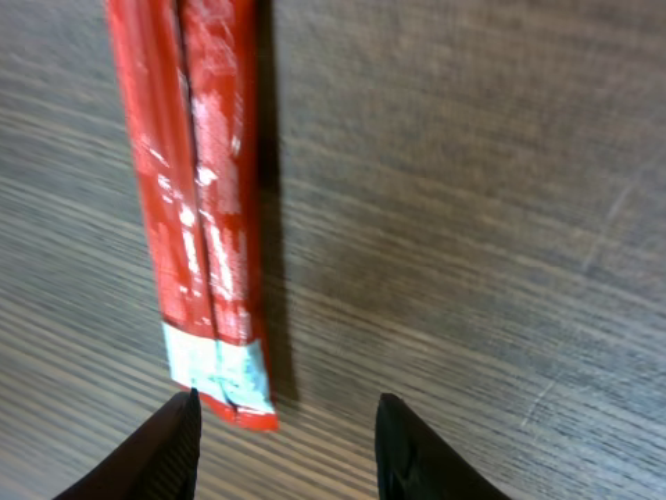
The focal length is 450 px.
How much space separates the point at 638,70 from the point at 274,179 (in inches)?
2.59

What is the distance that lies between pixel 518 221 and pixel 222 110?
0.060 metres

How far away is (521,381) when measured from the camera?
103mm

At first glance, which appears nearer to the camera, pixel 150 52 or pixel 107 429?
pixel 150 52

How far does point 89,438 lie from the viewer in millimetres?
164

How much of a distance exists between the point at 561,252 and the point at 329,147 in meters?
0.048

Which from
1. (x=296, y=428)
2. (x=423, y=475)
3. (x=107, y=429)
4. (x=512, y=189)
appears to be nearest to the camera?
(x=423, y=475)

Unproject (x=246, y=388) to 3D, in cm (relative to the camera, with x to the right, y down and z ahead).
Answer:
(-2.3, 3.6, 11.6)

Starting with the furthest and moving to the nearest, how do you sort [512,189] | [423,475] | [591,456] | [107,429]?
1. [107,429]
2. [591,456]
3. [512,189]
4. [423,475]

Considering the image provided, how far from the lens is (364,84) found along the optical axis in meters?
0.085

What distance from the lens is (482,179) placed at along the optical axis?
8.7cm

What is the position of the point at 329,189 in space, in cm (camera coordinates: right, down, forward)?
(-0.1, -1.3, 9.5)

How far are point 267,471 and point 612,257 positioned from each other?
113 millimetres

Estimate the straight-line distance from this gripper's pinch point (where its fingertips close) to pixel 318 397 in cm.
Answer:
2.8

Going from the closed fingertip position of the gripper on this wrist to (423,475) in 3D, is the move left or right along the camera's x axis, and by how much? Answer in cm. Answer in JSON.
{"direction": "right", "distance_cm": 2.3}

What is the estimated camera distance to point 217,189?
0.303 feet

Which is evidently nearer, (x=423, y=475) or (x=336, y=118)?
(x=423, y=475)

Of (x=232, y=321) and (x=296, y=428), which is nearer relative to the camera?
(x=232, y=321)

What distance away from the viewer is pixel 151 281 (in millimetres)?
120

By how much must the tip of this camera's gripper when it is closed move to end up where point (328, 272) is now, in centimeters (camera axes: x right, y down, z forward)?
(0.9, -2.9, 1.0)

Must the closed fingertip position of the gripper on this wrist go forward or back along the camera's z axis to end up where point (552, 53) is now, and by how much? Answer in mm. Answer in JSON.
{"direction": "back", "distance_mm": 19}

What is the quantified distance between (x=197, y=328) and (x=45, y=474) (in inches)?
5.77

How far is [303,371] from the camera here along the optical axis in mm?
119

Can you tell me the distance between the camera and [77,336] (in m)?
0.140

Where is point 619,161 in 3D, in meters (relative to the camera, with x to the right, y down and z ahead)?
(0.048, -0.015, 0.080)

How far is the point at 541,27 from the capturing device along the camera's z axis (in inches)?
2.93
